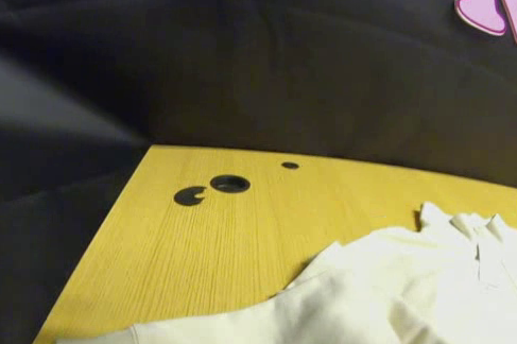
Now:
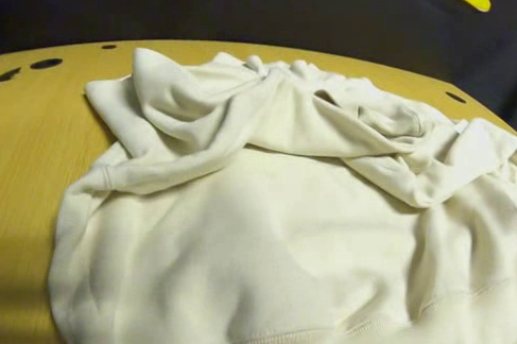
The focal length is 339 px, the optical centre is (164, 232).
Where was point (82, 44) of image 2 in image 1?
[253, 152]
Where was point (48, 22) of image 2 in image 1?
[222, 118]
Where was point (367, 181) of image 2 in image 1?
out of view
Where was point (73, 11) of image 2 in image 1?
[256, 109]
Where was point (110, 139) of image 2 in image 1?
out of view
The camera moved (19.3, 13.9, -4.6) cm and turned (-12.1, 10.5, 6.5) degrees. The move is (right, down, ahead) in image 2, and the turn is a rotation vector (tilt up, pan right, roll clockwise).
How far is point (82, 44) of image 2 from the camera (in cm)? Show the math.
Same point in image 1: (253, 152)
Lens distortion: too large to triangulate
Estimated depth ≈ 56.2 cm
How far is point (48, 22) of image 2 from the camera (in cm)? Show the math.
Same point in image 1: (222, 118)
Lens distortion: too large to triangulate
Estimated depth ≈ 50.2 cm
